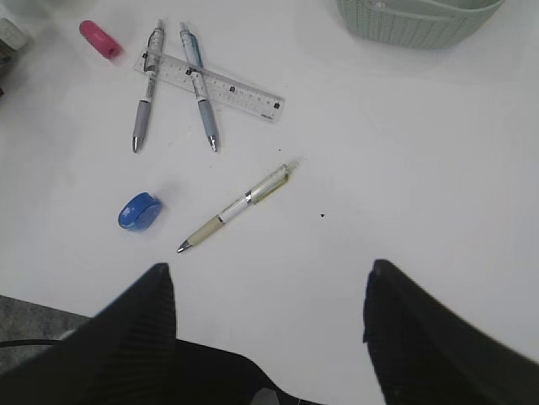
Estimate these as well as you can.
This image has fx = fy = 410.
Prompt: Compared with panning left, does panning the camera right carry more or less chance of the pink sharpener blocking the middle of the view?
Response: less

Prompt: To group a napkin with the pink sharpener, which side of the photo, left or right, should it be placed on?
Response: left

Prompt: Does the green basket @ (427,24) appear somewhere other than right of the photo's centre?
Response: no

